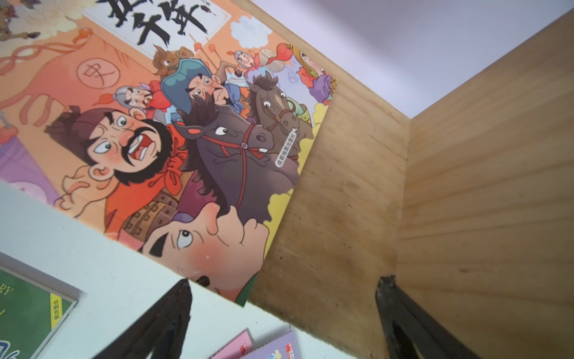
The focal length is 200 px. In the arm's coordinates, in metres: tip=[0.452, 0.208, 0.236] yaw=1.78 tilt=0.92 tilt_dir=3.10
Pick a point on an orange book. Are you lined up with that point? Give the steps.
Orange book: pixel (156, 124)
Going straight down, the gripper lands at: (274, 287)
Offset right in the picture ≈ -0.073 m
Offset up in the picture ≈ 0.078 m
Picture right, in the arm's axes = (cos(yaw), sin(yaw)) = (cos(1.78), sin(1.78)) = (-0.208, 0.978)
Picture up, in the arm's axes = (-sin(yaw), cos(yaw)) = (-0.978, -0.208)
Move = offset right × picture right + offset up × picture up = -0.073 × (-0.208, 0.978) + 0.078 × (-0.978, -0.208) = (-0.061, -0.088) m
New position = tip + move = (0.452, 0.208) + (-0.061, -0.088) = (0.391, 0.120) m
Length of the move = √((-0.061)² + (-0.088)²) = 0.107 m
Lined up (within 0.02 m)? 0.107 ≥ 0.02, so no
